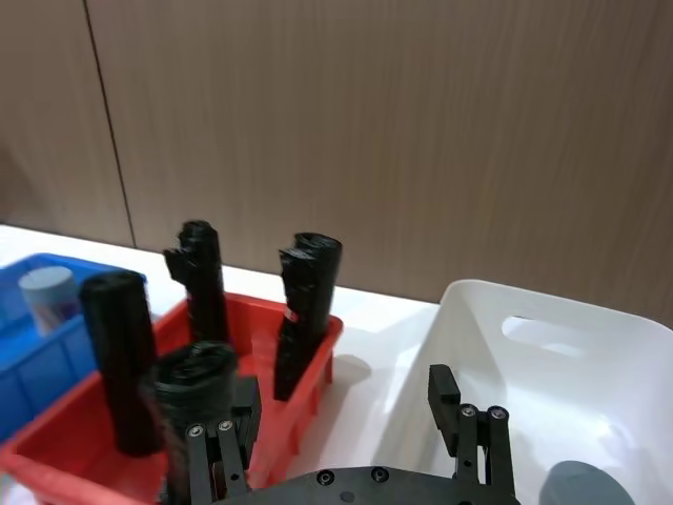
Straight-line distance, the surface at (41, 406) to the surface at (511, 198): 548 mm.
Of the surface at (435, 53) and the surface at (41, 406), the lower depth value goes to the surface at (41, 406).
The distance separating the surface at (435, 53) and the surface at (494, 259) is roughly 265 mm.
